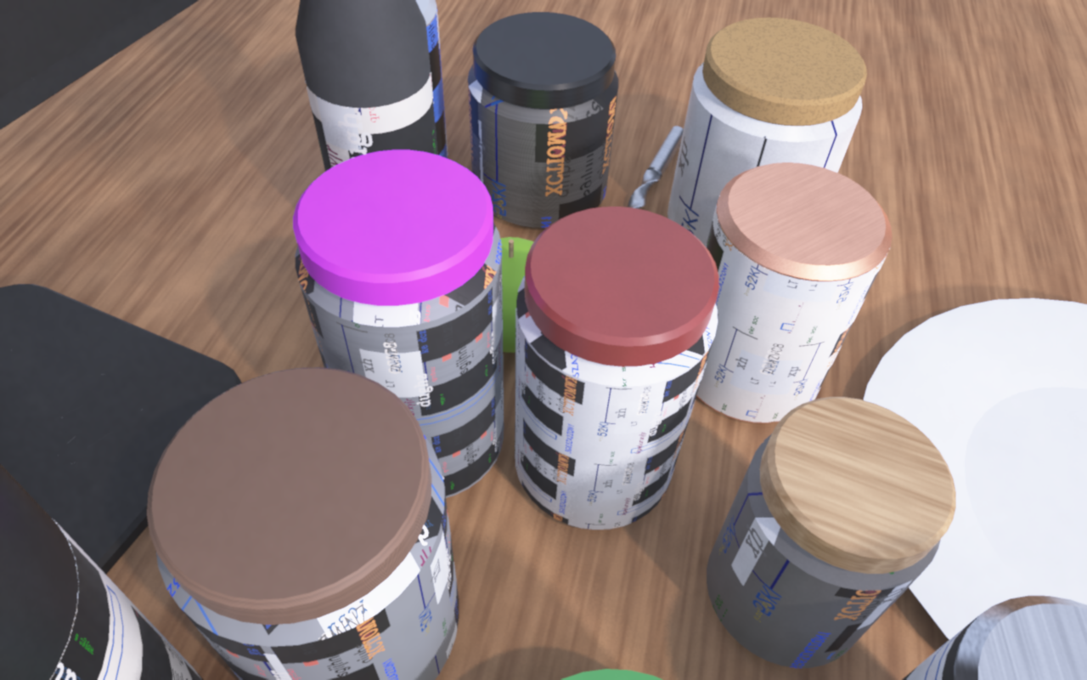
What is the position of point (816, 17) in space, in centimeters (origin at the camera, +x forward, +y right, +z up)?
(66.5, 22.8, 26.9)

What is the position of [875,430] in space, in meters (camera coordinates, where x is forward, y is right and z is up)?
(0.275, 0.115, -0.031)

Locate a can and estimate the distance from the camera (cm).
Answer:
(786, 284), 32.3 cm

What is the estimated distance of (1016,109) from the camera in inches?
23.14

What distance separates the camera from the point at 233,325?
1.417 ft

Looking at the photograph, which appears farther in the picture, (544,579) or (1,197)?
(1,197)

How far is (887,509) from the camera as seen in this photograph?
256 millimetres

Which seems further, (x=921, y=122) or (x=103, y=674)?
(x=921, y=122)

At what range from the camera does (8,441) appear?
1.212 ft

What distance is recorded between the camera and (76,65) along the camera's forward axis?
0.335m

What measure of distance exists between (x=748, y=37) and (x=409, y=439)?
0.961 ft

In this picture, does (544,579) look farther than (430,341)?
Yes

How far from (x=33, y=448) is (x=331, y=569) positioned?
231mm

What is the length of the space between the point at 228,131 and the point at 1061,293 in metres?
0.534

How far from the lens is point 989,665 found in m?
0.207

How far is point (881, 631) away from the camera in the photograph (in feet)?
1.101

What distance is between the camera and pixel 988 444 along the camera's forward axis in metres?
0.393

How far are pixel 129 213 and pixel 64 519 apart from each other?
0.213 metres
